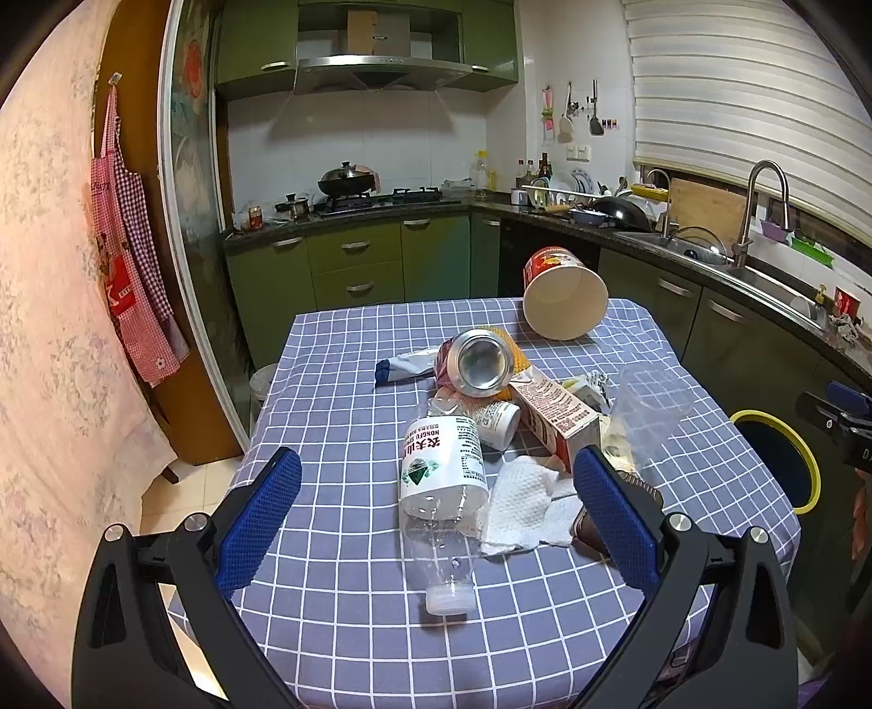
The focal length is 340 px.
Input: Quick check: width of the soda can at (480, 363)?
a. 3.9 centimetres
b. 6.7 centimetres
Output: b
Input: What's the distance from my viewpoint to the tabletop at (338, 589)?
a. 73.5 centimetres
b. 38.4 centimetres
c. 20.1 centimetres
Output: c
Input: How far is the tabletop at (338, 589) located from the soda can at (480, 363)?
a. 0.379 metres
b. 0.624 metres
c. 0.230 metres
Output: c
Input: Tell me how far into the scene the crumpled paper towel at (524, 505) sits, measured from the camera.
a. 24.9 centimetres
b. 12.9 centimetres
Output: a
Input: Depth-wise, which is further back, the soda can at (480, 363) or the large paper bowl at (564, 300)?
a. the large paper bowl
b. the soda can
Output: a
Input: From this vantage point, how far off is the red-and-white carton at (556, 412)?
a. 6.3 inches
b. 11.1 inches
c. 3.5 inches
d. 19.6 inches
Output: b
